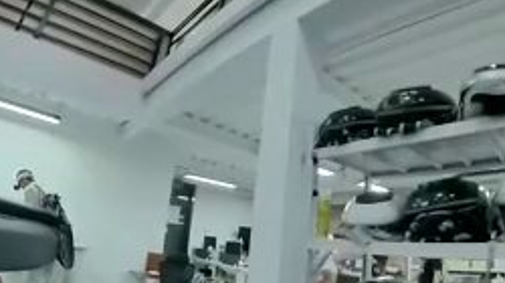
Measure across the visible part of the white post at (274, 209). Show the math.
Physical span ≈ 27.5 cm
Opposite edges: (254, 208), (311, 213)
Apparent span = √((311 − 254)² + (213 − 208)²) = 57 px
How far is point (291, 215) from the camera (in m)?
1.385
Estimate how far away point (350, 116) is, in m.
1.388
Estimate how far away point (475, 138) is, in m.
1.101
